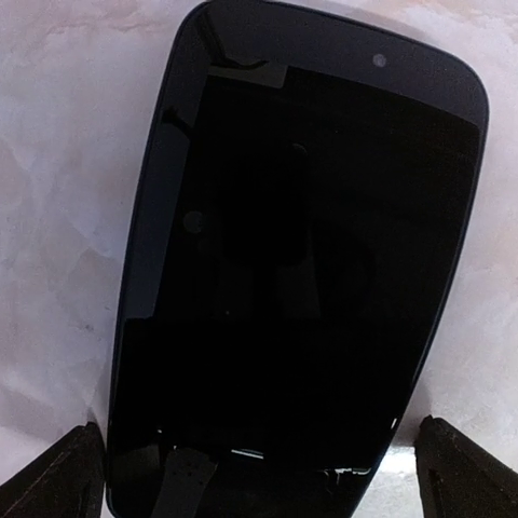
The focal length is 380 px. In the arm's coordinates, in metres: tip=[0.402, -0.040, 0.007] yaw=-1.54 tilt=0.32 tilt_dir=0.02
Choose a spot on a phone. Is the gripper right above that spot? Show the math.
Phone: pixel (313, 155)
Going straight down, the gripper lands at: (258, 447)
Offset right in the image: about 0.013 m
Offset up in the image: about 0.075 m
Image right, in the arm's axes = (cos(yaw), sin(yaw)) = (cos(-1.54), sin(-1.54)) = (0.031, -1.000)
Image up, in the arm's axes = (-sin(yaw), cos(yaw)) = (1.000, 0.031)
Move = offset right * image right + offset up * image up = 0.013 * (0.031, -1.000) + 0.075 * (1.000, 0.031) = (0.075, -0.011) m
Target = tip + move = (0.402, -0.040) + (0.075, -0.011) = (0.477, -0.051) m
Length of the move = sqrt(0.075^2 + (-0.011)^2) = 0.076 m
Lined up (within 0.02 m)? 0.076 >= 0.02, so no
